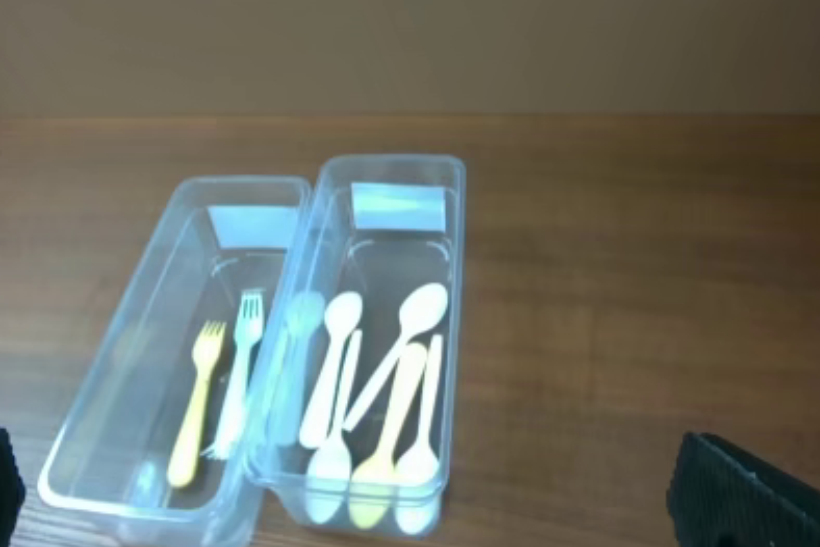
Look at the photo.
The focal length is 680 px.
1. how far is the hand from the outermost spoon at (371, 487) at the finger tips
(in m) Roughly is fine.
approx 0.34 m
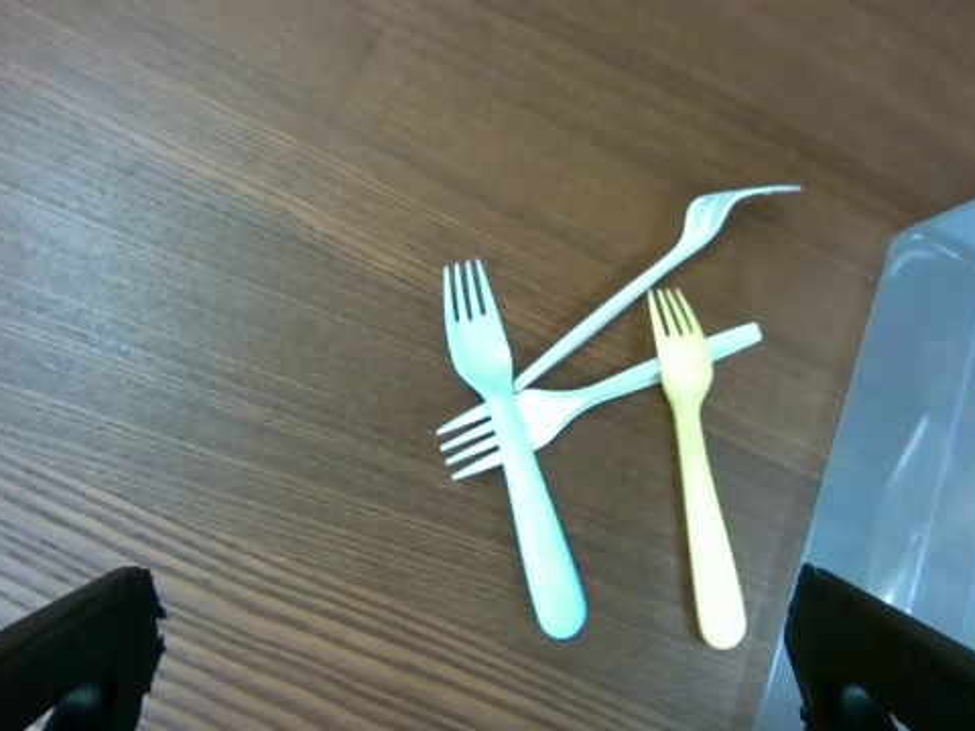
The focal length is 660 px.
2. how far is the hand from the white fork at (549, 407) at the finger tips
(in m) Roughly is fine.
approx 0.18 m
